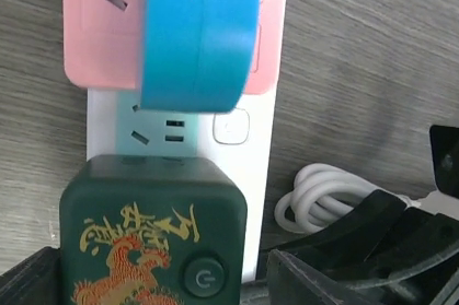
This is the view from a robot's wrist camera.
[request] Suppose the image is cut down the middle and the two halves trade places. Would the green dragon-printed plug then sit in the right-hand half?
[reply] yes
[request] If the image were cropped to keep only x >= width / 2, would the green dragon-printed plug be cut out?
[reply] yes
